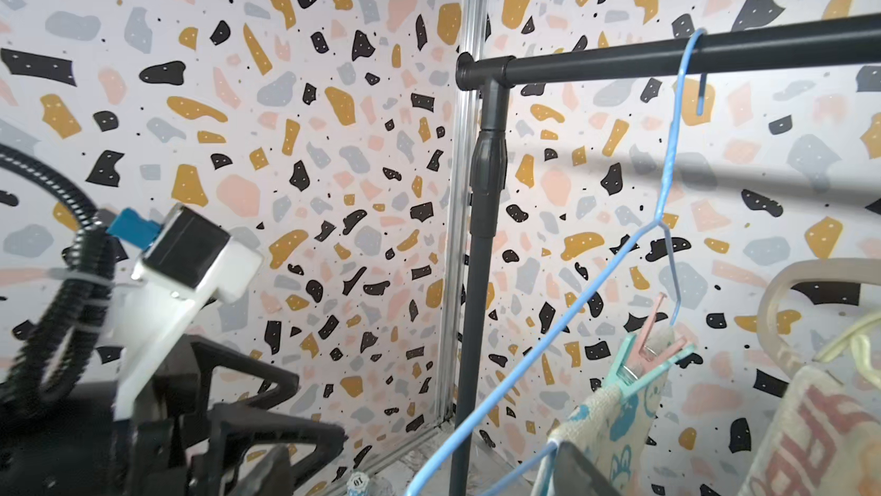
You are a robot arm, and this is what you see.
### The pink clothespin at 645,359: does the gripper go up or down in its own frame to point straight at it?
Down.

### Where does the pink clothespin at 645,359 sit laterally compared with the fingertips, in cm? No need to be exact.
Right: 16 cm.

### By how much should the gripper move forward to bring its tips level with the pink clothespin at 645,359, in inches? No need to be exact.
~6 in.

